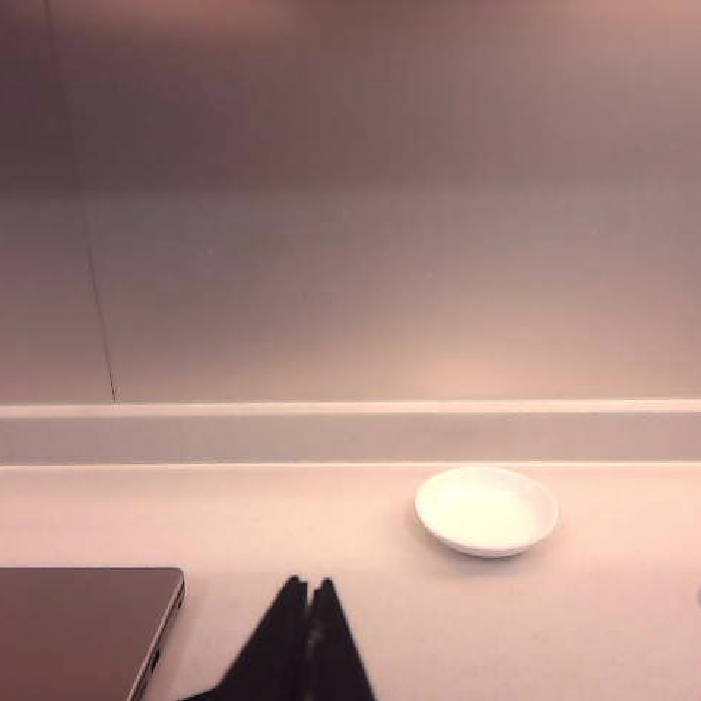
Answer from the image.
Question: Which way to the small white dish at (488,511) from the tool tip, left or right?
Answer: Right

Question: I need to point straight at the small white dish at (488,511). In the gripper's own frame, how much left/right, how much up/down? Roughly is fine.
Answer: 9 centimetres to the right; 29 centimetres down

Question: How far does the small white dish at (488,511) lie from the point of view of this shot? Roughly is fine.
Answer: ~50 centimetres

